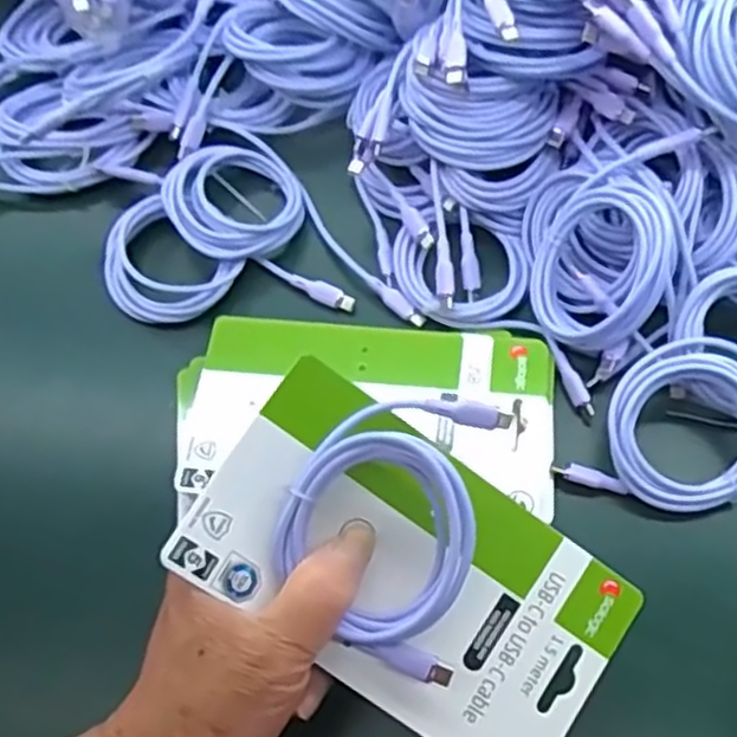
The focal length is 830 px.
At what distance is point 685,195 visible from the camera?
0.430 metres

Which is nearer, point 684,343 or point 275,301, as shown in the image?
point 684,343

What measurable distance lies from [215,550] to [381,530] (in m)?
0.067

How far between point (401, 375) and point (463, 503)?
12.9cm

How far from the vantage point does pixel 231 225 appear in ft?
1.636

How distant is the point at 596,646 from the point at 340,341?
0.205 m

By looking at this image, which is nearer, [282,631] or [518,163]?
[282,631]

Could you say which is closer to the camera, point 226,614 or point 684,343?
point 226,614

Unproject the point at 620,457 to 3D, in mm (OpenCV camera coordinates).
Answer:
(126, 45, 403)

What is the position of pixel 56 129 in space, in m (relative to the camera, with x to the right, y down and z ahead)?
(-0.177, -0.136, 0.503)

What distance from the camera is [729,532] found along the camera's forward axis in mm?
399

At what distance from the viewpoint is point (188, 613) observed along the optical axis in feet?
1.018

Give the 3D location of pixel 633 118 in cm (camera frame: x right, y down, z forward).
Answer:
(14.5, -13.5, 44.9)

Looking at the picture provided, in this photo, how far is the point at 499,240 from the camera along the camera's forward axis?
1.566 feet

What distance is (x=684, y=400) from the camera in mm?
426

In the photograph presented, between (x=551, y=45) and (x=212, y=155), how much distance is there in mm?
205

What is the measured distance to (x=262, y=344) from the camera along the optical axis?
1.509ft

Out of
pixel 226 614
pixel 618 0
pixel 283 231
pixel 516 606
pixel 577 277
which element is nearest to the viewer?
pixel 226 614

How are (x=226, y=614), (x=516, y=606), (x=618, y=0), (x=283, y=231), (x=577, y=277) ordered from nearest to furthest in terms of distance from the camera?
(x=226, y=614)
(x=516, y=606)
(x=618, y=0)
(x=577, y=277)
(x=283, y=231)

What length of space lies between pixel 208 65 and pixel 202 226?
11.0 centimetres

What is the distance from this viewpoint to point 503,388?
423mm

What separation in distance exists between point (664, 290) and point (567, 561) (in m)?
0.160

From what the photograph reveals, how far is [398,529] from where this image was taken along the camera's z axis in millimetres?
343
